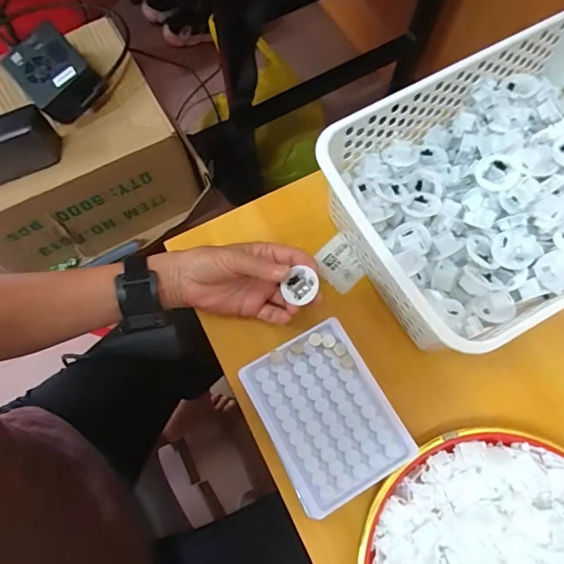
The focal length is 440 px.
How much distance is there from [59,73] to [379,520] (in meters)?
0.526

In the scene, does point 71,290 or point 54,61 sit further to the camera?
point 54,61

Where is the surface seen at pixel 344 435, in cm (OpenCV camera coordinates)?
(5.1, 12.5, 35.9)

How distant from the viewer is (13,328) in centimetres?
36.3

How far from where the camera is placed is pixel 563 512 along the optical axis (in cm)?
34.1

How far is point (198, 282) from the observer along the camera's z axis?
1.291 feet

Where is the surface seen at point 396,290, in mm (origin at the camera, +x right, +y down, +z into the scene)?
(93, 7, 363)

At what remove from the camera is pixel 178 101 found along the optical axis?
1098mm

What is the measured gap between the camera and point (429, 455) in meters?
0.360

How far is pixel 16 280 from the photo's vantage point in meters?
0.364

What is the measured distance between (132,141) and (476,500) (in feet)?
1.509

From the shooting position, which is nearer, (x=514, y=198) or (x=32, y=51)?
(x=514, y=198)

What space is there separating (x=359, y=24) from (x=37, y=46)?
0.751 metres

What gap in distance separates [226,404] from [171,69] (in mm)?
772

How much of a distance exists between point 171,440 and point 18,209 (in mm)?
447

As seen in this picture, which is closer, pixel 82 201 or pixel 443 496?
pixel 443 496

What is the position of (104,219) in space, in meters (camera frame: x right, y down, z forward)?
(-0.220, -0.078, 0.553)

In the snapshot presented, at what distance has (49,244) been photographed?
0.547 metres

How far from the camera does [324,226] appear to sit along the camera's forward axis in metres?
0.473

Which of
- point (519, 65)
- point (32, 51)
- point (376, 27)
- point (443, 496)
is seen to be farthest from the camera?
point (376, 27)

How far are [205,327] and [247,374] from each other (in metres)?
0.083

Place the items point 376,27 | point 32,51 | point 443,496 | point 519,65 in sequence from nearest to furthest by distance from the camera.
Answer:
1. point 443,496
2. point 519,65
3. point 32,51
4. point 376,27

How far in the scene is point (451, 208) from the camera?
0.379m
